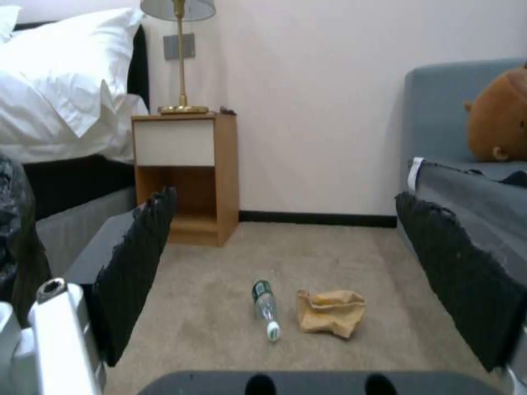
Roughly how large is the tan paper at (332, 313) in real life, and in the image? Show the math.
Actual size ≈ 17.4 cm
Edges: (297, 313), (362, 314)
Size in the image = sqrt((362 - 297)^2 + (314 - 313)^2) = 65 px
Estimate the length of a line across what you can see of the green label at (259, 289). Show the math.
Actual size ≈ 5.5 cm
Edges: (252, 293), (270, 285)
Size in the image = sqrt((270 - 252)^2 + (293 - 285)^2) = 20 px
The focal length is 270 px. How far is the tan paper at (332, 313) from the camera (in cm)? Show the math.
Depth = focal length * actual size / size in the image = 270 * 17.4 / 65 = 72.3 cm
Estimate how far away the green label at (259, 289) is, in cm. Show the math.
Depth = focal length * actual size / size in the image = 270 * 5.5 / 20 = 74.2 cm
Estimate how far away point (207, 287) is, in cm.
91.6
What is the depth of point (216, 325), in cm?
75.0
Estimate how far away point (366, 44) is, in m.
1.276
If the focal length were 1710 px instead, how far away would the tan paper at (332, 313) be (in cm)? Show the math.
Depth = focal length * actual size / size in the image = 1710 * 17.4 / 65 = 457.8 cm
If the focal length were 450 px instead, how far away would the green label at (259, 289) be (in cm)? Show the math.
Depth = focal length * actual size / size in the image = 450 * 5.5 / 20 = 123.8 cm
